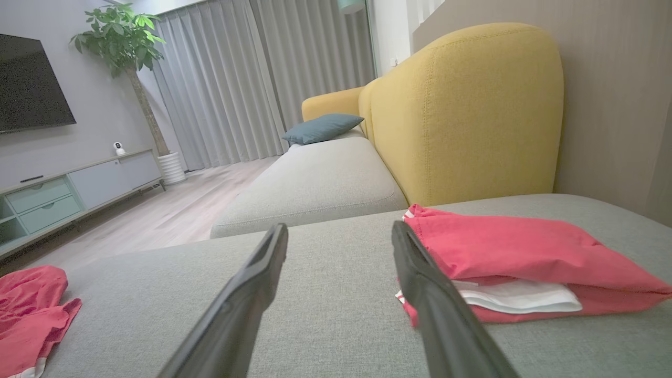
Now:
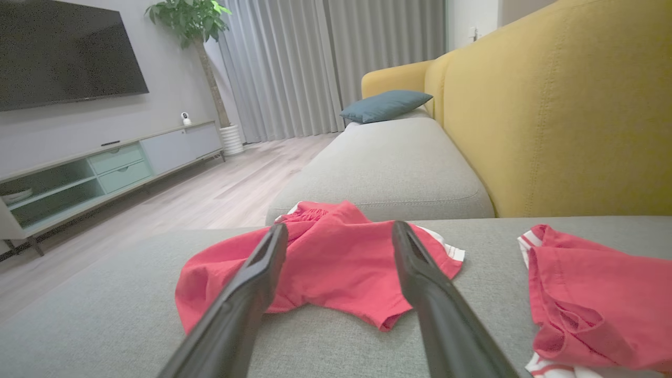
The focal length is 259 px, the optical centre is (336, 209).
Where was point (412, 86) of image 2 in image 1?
[346, 110]
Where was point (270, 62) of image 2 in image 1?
[209, 89]
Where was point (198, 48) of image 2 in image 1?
[130, 77]
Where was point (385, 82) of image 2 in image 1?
[323, 106]
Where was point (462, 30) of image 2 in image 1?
[386, 60]
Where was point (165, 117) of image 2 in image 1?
[95, 148]
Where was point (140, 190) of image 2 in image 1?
[68, 228]
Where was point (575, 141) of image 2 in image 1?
[451, 146]
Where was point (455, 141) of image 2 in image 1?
[382, 155]
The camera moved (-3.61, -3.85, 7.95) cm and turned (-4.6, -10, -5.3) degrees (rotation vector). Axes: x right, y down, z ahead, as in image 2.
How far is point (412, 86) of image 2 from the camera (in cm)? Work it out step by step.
Match in image 1: (346, 110)
Lens distortion: small
Corrected for the turn = (346, 110) rotated by (4.6, 10, 5.3) degrees = (404, 86)
Disparity in x = 404 − 412 = -8 px, too small to triangulate
Depth ≈ 249.4 cm
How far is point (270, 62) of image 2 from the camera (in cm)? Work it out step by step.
Match in image 1: (209, 89)
Lens distortion: small
Corrected for the turn = (209, 89) rotated by (4.6, 10, 5.3) degrees = (269, 62)
Disparity in x = 269 − 270 = -1 px, too small to triangulate
Depth ≈ 353.7 cm
